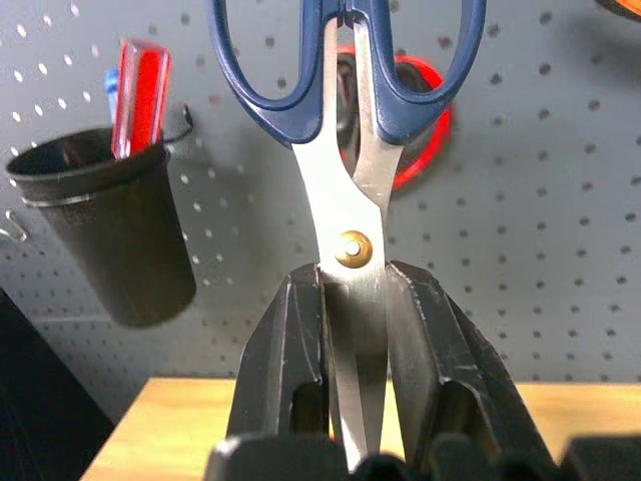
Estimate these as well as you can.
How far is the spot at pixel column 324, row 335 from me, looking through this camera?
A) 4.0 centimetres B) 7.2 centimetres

B

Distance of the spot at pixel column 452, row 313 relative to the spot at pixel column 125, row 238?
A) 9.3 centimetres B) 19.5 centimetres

B

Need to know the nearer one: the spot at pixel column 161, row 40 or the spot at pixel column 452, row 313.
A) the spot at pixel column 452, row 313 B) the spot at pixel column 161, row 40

A

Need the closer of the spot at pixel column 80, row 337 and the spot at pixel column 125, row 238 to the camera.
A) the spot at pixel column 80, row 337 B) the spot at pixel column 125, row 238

B

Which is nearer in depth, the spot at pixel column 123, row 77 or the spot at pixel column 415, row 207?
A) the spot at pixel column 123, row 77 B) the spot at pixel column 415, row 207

A

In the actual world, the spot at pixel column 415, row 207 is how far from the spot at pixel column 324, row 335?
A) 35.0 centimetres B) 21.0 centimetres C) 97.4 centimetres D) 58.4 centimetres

B

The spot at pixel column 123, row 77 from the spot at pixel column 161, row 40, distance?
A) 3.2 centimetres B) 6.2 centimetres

B

